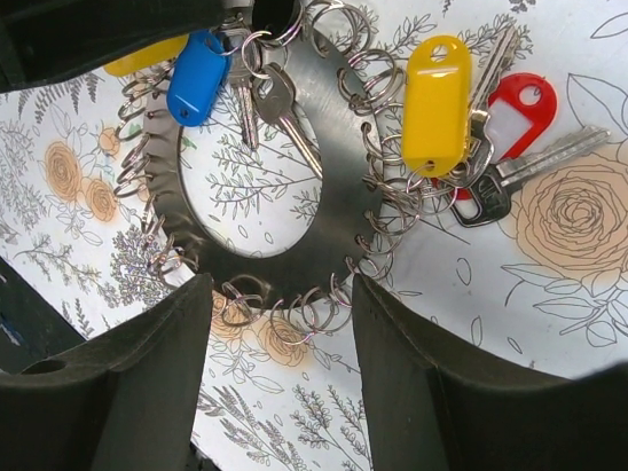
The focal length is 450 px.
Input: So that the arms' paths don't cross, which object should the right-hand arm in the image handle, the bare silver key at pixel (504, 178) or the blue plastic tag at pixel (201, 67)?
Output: The bare silver key.
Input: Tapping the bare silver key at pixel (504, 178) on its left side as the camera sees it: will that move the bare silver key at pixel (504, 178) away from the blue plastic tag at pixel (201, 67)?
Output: Yes.
